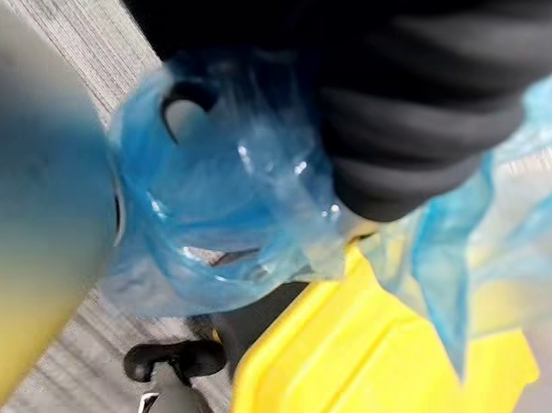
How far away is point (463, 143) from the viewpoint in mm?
52

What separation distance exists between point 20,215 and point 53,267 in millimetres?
15

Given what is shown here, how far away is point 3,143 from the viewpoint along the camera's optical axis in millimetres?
70

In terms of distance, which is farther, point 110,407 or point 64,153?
point 110,407

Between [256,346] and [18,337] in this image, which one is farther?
[256,346]

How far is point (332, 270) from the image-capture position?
9.6cm

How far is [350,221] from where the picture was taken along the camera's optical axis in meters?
0.076

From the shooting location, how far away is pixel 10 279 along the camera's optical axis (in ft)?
0.213

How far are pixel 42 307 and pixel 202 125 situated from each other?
0.207 feet

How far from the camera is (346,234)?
3.13 inches

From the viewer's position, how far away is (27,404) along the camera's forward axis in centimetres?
48.9

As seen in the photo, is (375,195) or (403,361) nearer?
(375,195)

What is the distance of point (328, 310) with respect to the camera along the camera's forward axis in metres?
0.200

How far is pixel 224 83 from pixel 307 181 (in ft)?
0.109

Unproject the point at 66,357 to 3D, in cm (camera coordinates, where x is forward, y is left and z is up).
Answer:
(50.8, 38.1, -27.6)

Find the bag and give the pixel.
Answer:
[222,221]

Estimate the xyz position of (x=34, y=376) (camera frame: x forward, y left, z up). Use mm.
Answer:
(493, 429, -302)
